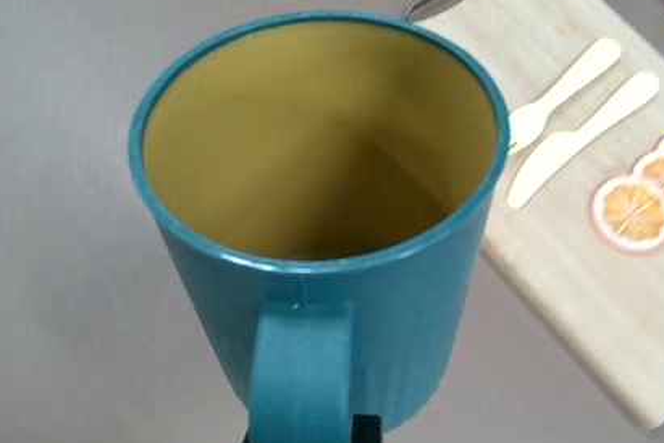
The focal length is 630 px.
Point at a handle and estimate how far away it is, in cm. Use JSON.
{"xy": [301, 426], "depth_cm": 10.9}
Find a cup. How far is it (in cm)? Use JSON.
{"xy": [319, 152], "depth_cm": 18.8}
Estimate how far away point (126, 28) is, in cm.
47.3
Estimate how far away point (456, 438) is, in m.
0.387
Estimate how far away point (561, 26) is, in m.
0.509
